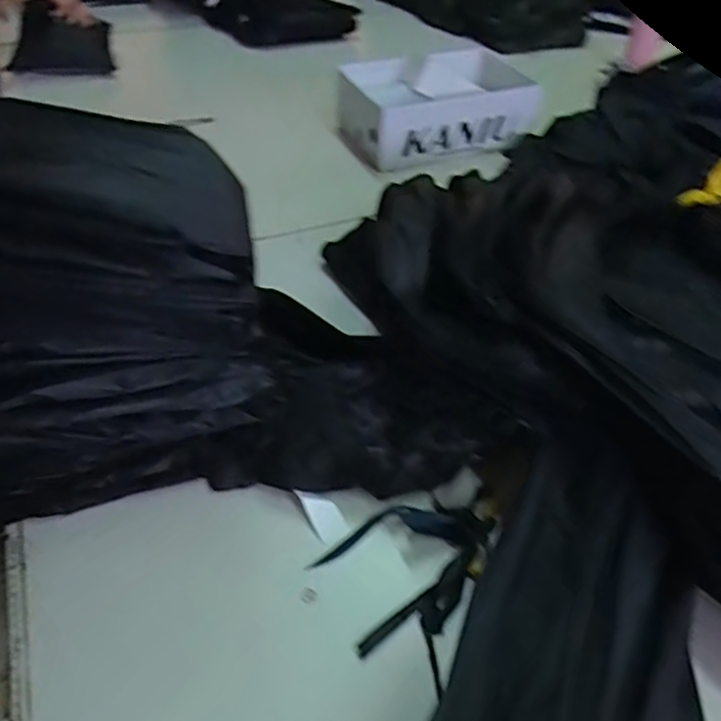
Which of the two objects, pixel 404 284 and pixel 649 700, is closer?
pixel 649 700

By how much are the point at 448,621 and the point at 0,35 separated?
7.319ft

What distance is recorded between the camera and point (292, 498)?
643 millimetres

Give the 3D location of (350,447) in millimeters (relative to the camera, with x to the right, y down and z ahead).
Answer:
(-11, 91, 641)

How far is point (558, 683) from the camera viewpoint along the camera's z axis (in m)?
0.429

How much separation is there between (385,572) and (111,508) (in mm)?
284

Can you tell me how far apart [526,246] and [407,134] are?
24.86 inches

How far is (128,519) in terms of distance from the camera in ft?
2.037

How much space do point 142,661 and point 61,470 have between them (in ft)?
0.655

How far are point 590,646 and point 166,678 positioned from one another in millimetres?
346

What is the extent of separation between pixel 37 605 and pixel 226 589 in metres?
0.166

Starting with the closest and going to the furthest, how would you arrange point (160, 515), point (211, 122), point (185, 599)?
point (185, 599) < point (160, 515) < point (211, 122)

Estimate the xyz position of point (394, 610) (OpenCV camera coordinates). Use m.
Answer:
(0.031, 0.227, 0.559)

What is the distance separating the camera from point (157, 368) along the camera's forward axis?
1.978 feet

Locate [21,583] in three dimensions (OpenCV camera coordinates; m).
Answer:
(-0.314, 0.207, 0.570)

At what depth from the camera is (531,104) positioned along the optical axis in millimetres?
1307

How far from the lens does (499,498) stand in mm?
606

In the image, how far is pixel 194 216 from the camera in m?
0.592

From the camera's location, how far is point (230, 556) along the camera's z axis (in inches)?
23.62

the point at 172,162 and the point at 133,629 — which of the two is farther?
the point at 172,162

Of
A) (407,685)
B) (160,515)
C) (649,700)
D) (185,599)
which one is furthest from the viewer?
(160,515)

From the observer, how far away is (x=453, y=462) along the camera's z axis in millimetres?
630

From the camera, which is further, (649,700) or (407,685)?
(407,685)
